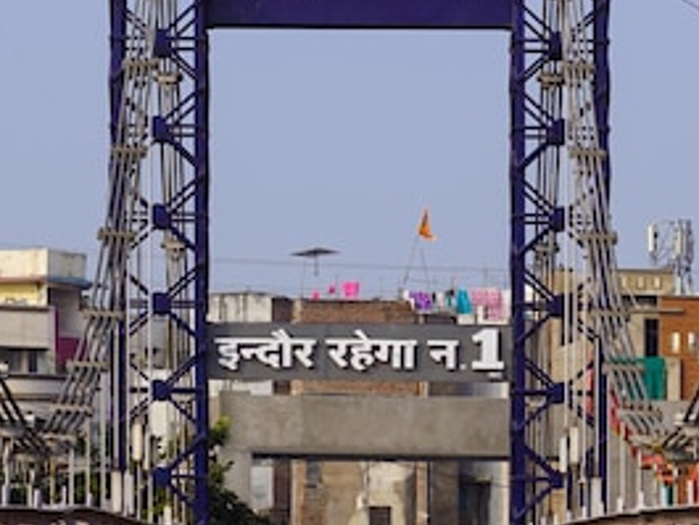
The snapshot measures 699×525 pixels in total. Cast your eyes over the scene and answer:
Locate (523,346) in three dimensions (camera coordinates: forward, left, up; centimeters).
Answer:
(6237, -338, -164)

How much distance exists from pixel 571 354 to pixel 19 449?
1058 centimetres

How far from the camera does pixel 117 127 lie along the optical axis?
206 feet

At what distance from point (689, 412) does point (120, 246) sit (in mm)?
18682

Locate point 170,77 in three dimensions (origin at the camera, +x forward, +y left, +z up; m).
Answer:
(64.92, 3.61, 3.72)

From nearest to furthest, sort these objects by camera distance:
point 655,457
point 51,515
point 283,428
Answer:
point 51,515 → point 655,457 → point 283,428

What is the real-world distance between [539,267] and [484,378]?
4871mm

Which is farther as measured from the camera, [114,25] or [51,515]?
[114,25]

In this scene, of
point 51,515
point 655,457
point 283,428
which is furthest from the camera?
point 283,428

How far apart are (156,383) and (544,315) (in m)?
9.76

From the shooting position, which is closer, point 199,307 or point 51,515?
point 51,515

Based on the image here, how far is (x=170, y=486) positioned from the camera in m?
59.4

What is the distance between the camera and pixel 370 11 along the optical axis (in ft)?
190

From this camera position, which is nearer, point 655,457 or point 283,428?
point 655,457

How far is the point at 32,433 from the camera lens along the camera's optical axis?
49.2 m

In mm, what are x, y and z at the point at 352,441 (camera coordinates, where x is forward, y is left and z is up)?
(75998, -62, -4242)

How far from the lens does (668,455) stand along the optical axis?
49424 mm

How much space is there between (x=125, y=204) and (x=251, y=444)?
49.0 feet

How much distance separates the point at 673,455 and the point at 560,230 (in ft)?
44.3

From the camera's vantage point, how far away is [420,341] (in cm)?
7522

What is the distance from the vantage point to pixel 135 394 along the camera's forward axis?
65865 mm

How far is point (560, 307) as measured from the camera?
64157 mm

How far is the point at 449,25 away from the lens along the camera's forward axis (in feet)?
193
